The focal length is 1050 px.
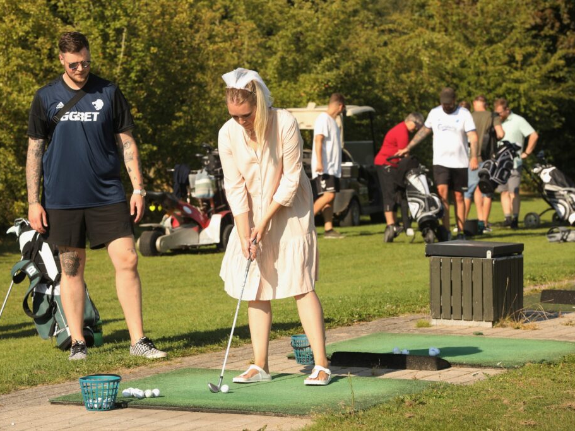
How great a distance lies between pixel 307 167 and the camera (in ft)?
74.0

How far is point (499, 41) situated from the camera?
3830 cm

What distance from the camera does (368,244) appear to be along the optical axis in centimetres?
1802

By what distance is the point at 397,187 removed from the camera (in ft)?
57.6

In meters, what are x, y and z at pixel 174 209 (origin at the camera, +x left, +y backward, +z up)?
(1.84, -16.97, 0.10)

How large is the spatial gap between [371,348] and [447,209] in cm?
882

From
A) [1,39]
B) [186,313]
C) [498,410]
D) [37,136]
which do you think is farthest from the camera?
[1,39]

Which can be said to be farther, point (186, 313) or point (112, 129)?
point (186, 313)

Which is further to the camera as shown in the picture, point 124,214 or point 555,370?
point 124,214

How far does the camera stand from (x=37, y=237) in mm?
8955

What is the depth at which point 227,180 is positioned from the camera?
6.68 meters

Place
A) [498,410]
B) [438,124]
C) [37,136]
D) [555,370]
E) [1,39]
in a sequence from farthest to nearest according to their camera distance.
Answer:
[1,39], [438,124], [37,136], [555,370], [498,410]

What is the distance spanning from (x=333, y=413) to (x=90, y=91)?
367cm

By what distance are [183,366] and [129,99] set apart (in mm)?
17327

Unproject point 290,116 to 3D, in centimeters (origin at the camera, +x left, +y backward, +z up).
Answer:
(-2, -659, 62)

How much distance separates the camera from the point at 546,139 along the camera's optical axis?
131 ft

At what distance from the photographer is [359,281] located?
1289 centimetres

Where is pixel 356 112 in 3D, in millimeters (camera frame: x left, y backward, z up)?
(-1707, -25949, 2552)

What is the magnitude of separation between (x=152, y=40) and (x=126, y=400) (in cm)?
1971

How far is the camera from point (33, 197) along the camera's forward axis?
318 inches

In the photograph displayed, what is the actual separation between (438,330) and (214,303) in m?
3.26

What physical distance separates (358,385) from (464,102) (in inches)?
518

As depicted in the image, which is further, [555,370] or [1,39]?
[1,39]
